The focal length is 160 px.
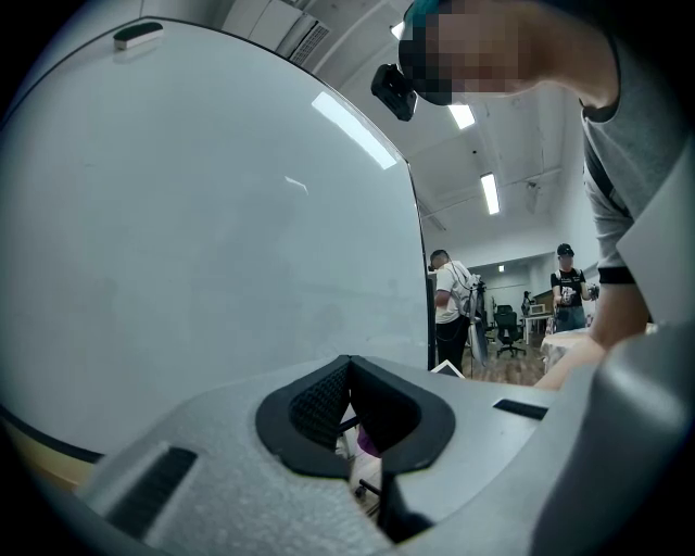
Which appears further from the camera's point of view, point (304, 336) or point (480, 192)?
point (480, 192)

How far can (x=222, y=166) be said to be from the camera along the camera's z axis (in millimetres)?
160

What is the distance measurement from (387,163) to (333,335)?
1.837ft

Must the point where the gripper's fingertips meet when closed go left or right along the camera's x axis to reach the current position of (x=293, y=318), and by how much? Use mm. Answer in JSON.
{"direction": "left", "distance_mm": 79}

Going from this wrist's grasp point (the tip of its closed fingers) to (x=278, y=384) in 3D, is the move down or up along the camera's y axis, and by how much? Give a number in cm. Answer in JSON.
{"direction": "down", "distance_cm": 8.5}

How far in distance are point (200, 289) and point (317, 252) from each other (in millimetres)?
163

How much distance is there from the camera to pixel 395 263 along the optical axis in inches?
15.96

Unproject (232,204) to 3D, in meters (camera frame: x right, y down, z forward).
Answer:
(-0.142, -0.086, 0.170)

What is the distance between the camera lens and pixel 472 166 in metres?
2.162

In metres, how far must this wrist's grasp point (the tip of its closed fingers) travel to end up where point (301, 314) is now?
0.126

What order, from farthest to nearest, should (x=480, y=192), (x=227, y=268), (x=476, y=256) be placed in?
(x=476, y=256)
(x=480, y=192)
(x=227, y=268)

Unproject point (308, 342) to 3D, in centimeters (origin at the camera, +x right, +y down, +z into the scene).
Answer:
(-5.4, 9.5, 21.4)

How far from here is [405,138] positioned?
6.402 ft

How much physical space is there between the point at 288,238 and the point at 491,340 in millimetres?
5926

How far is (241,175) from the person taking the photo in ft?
0.585

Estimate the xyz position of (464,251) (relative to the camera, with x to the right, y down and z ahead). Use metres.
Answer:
(3.180, -0.626, 3.898)

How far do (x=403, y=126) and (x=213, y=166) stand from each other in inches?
106.10

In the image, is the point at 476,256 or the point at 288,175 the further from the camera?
the point at 476,256

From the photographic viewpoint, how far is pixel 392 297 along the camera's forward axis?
0.372 m

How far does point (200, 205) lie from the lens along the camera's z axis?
14.2 centimetres

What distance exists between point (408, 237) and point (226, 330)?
0.503 metres

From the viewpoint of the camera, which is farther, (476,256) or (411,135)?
(476,256)

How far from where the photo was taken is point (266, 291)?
0.615 feet

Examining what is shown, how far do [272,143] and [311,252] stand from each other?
0.647ft

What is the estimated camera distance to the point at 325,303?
0.800ft

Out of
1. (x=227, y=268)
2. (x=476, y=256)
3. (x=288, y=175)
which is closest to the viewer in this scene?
(x=227, y=268)

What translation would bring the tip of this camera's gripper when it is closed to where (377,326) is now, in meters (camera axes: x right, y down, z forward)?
(0.052, 0.052, 0.209)
